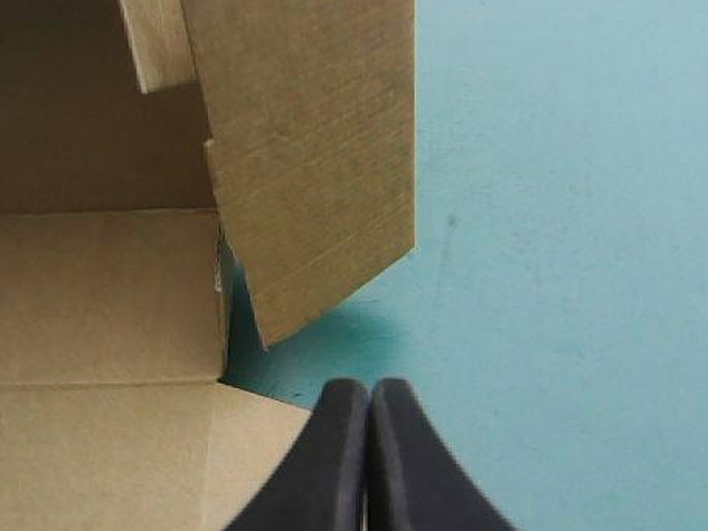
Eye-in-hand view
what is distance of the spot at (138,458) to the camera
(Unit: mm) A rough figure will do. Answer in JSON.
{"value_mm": 379}
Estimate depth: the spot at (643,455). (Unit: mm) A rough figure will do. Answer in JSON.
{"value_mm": 382}
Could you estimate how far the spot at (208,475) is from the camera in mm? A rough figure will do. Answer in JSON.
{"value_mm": 375}
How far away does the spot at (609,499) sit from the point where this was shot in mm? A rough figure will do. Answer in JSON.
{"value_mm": 370}
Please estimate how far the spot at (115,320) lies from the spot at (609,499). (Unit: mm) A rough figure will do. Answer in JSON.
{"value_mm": 266}
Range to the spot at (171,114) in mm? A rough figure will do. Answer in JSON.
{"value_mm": 363}
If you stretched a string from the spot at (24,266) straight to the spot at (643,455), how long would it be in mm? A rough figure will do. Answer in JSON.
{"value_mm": 343}
